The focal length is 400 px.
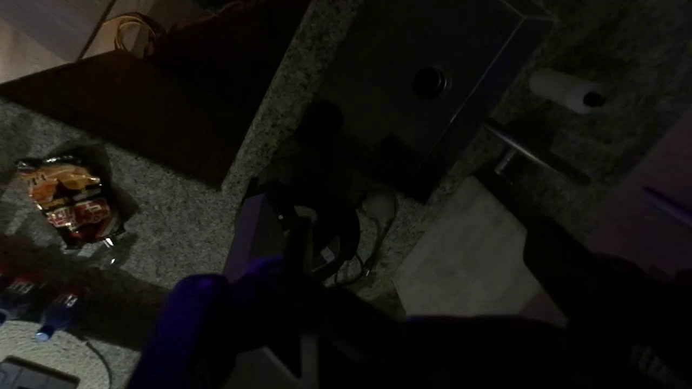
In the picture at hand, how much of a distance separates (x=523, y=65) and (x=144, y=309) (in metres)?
1.18

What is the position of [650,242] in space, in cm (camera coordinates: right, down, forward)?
(24.4, 3.9, 32.2)

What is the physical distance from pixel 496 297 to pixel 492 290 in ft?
0.07

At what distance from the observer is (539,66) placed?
90.2 cm

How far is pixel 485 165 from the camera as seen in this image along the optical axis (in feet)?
3.28

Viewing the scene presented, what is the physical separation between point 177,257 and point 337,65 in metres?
0.66

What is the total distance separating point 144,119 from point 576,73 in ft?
3.65

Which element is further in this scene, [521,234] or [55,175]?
[55,175]

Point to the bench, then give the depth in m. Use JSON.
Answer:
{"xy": [173, 233], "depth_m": 1.016}

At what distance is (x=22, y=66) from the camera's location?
1720mm

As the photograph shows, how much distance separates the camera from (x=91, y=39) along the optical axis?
60.9 centimetres

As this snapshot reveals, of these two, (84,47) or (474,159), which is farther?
(474,159)

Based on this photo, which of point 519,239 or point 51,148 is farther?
point 51,148

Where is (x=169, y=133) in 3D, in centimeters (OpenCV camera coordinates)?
(-50.4, -17.5, 111.5)

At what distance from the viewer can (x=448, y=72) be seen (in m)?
1.05

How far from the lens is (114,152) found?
2.979ft

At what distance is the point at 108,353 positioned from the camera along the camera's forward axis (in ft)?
3.31

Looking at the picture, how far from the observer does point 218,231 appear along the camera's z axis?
3.371 ft
